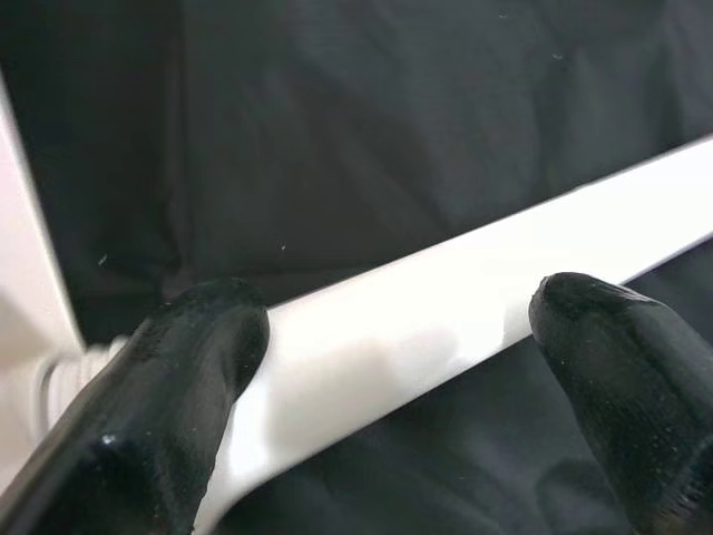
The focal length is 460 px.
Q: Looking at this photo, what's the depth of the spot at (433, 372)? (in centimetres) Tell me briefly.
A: The distance from the camera to the spot at (433, 372) is 11.5 cm.
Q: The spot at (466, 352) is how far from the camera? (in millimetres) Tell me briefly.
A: From where the picture was taken, the spot at (466, 352) is about 117 mm away.
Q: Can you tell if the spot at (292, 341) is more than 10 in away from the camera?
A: No
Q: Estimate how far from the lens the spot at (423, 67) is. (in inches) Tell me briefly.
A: The spot at (423, 67) lies at roughly 6.5 in from the camera.
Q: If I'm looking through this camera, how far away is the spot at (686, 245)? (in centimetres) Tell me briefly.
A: The spot at (686, 245) is at a depth of 14.5 cm.
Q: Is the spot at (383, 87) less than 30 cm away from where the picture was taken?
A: Yes
